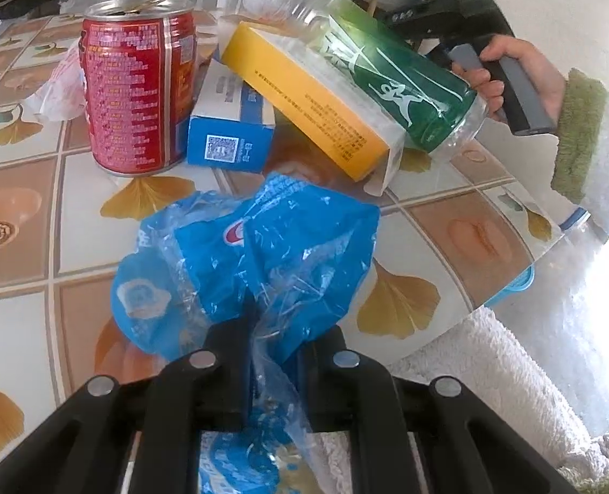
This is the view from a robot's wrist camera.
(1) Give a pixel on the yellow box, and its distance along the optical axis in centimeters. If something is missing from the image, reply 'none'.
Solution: (306, 106), 17.3 cm
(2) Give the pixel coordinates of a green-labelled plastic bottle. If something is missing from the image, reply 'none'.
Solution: (398, 84)
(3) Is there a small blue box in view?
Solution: yes
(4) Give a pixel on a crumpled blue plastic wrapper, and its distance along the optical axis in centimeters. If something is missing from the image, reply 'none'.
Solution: (252, 262), 9.9 cm
